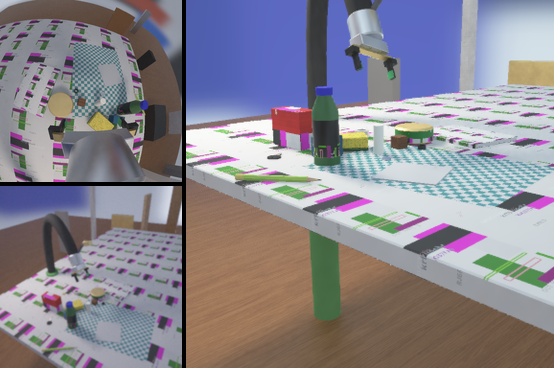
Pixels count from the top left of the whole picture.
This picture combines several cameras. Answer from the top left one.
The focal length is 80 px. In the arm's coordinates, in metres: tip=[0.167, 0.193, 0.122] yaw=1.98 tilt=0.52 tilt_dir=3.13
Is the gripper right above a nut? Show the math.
Nut: at (76, 89)
Spot straight below the gripper: (79, 119)
Gap right in the picture ≈ -0.012 m
Gap up in the picture ≈ 0.110 m
Picture right, in the arm's axes = (cos(yaw), sin(yaw)) = (cos(1.98), sin(1.98)) = (-0.398, 0.917)
Picture up, in the arm's axes = (-sin(yaw), cos(yaw)) = (-0.917, -0.398)
Move = gap right × picture right + gap up × picture up = -0.012 × (-0.398, 0.917) + 0.110 × (-0.917, -0.398) = (-0.096, -0.055) m
Target = tip + move = (0.167, 0.193) + (-0.096, -0.055) = (0.071, 0.138) m
Length of the move = √((-0.096)² + (-0.055)²) = 0.111 m
Lined up (within 0.02 m)? 0.111 ≥ 0.02, so no
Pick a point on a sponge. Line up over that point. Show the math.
Sponge: at (100, 122)
Spot straight below the gripper: (79, 119)
Gap right in the picture ≈ 0.067 m
Gap up in the picture ≈ -0.015 m
Picture right, in the arm's axes = (cos(yaw), sin(yaw)) = (cos(1.98), sin(1.98)) = (-0.398, 0.917)
Picture up, in the arm's axes = (-sin(yaw), cos(yaw)) = (-0.917, -0.398)
Move = gap right × picture right + gap up × picture up = 0.067 × (-0.398, 0.917) + (-0.015) × (-0.917, -0.398) = (-0.013, 0.067) m
Target = tip + move = (0.167, 0.193) + (-0.013, 0.067) = (0.154, 0.260) m
Length of the move = √((-0.013)² + 0.067²) = 0.068 m
Already lined up (within 0.02 m)? 0.068 ≥ 0.02, so no
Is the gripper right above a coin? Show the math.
Coin: at (102, 94)
Spot straight below the gripper: (79, 119)
Gap right in the picture ≈ 0.094 m
Gap up in the picture ≈ 0.100 m
Picture right, in the arm's axes = (cos(yaw), sin(yaw)) = (cos(1.98), sin(1.98)) = (-0.398, 0.917)
Picture up, in the arm's axes = (-sin(yaw), cos(yaw)) = (-0.917, -0.398)
Move = gap right × picture right + gap up × picture up = 0.094 × (-0.398, 0.917) + 0.100 × (-0.917, -0.398) = (-0.129, 0.046) m
Target = tip + move = (0.167, 0.193) + (-0.129, 0.046) = (0.038, 0.239) m
Length of the move = √((-0.129)² + 0.046²) = 0.137 m
Lined up (within 0.02 m)? 0.137 ≥ 0.02, so no
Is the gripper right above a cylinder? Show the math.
Cylinder: at (100, 102)
Spot straight below the gripper: (79, 119)
Gap right in the picture ≈ 0.058 m
Gap up in the picture ≈ 0.056 m
Picture right, in the arm's axes = (cos(yaw), sin(yaw)) = (cos(1.98), sin(1.98)) = (-0.398, 0.917)
Picture up, in the arm's axes = (-sin(yaw), cos(yaw)) = (-0.917, -0.398)
Move = gap right × picture right + gap up × picture up = 0.058 × (-0.398, 0.917) + 0.056 × (-0.917, -0.398) = (-0.074, 0.031) m
Target = tip + move = (0.167, 0.193) + (-0.074, 0.031) = (0.093, 0.224) m
Length of the move = √((-0.074)² + 0.031²) = 0.080 m
Lined up (within 0.02 m)? 0.080 ≥ 0.02, so no
